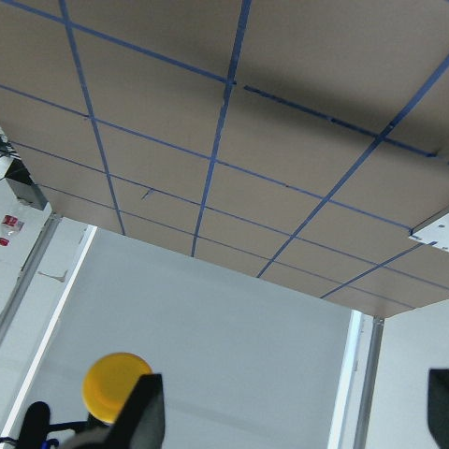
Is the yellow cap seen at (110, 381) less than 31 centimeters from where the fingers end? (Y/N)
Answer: Y
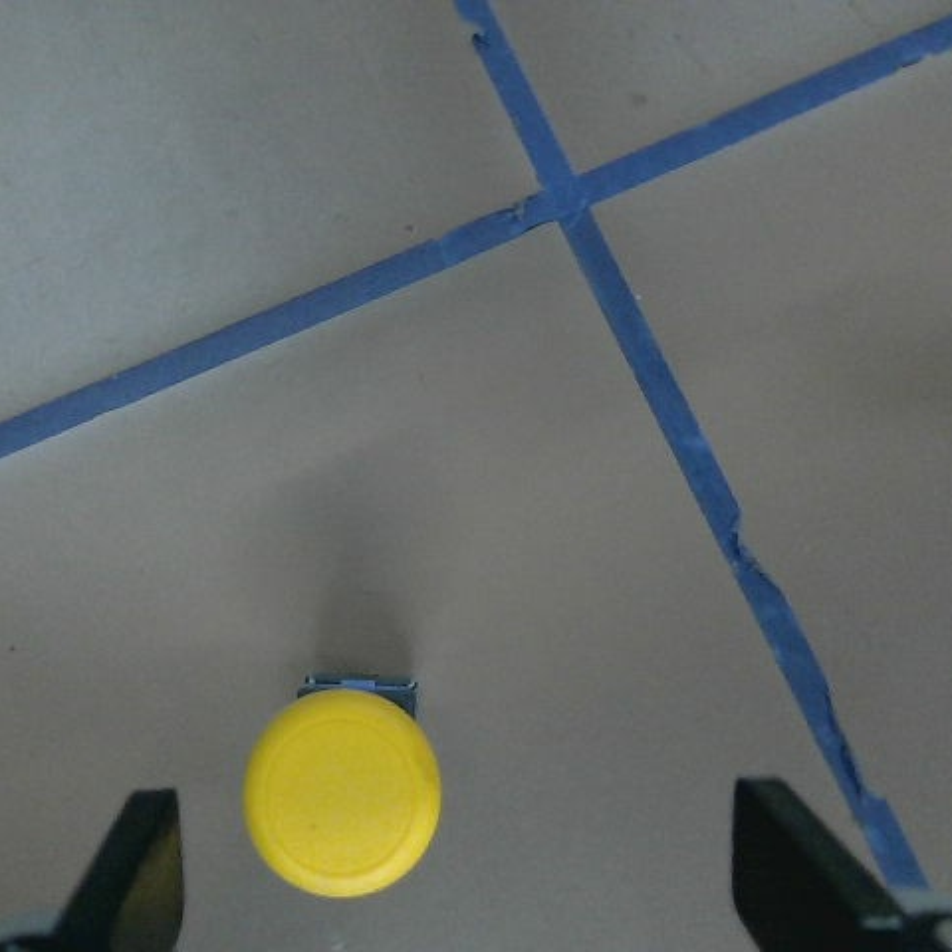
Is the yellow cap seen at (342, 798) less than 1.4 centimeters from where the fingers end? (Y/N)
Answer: N
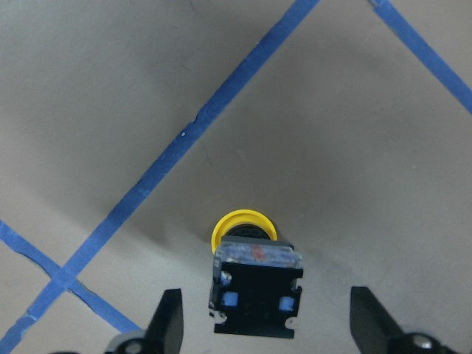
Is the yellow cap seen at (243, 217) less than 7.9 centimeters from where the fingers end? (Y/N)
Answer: Y
